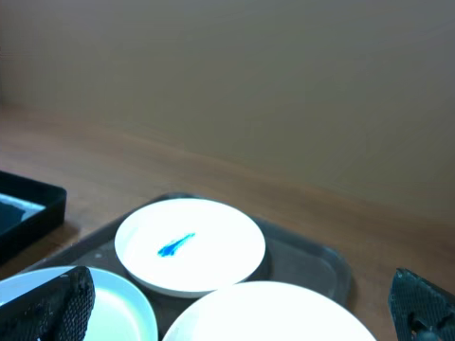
How far does the hand have to reach forward to get level with the tray at (300, 263), in metres?
About 0.244 metres, forward only.
Horizontal alignment with the tray at (300, 263) requires moving which way, left or right?
Right, that's it.
